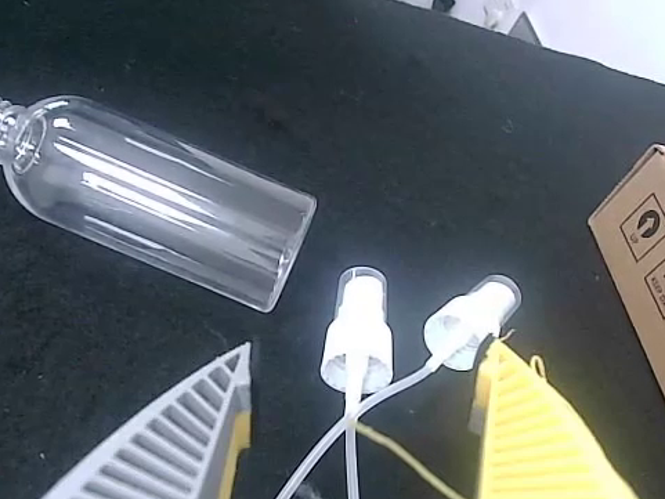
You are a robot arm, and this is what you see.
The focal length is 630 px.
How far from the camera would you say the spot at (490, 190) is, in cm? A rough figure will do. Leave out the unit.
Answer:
33
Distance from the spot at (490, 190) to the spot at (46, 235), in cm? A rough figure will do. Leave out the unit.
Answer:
21
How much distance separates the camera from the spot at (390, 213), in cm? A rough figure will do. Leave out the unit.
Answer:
29
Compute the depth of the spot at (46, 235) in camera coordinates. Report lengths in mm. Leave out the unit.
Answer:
224
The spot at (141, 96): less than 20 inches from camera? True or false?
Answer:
True.
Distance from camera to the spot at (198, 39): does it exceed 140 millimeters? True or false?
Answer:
True.
